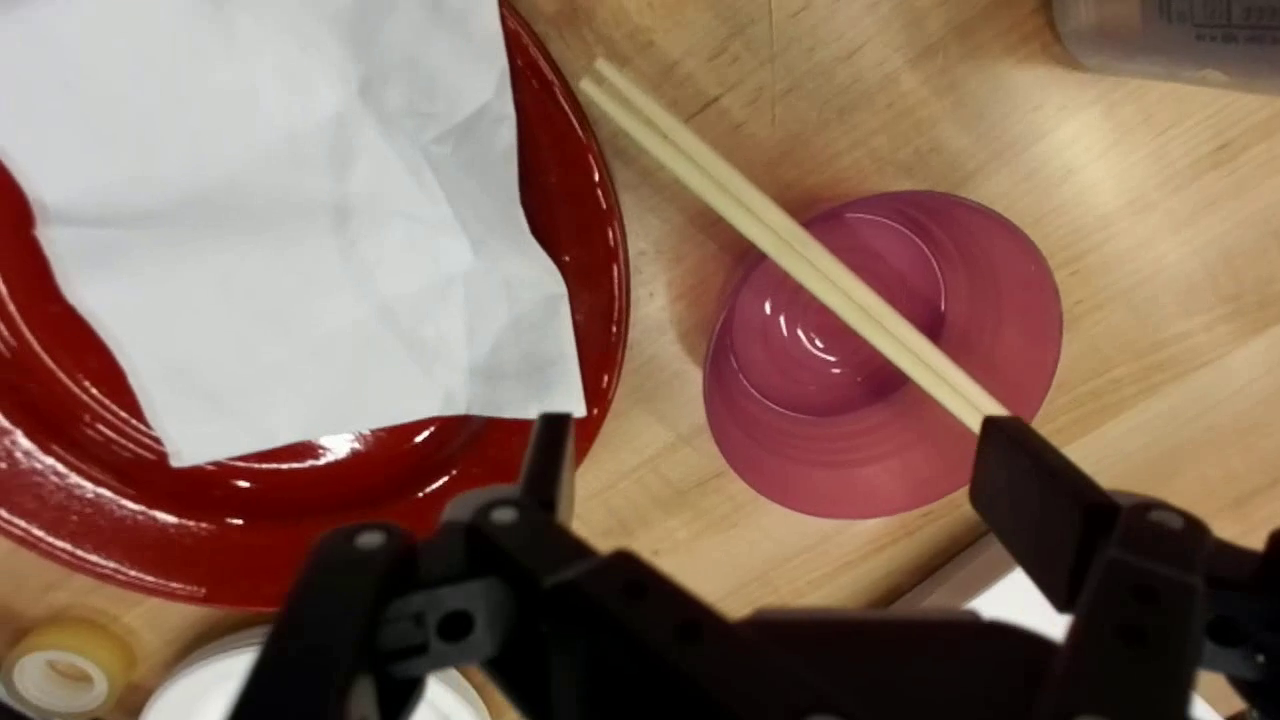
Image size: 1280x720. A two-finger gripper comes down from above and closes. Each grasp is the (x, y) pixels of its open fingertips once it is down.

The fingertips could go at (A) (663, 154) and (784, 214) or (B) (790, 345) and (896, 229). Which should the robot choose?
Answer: B

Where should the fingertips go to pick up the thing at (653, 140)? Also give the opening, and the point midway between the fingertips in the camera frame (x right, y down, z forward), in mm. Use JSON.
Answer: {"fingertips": [[745, 276], [818, 194]], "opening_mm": 35, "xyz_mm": [46, -41, 240]}

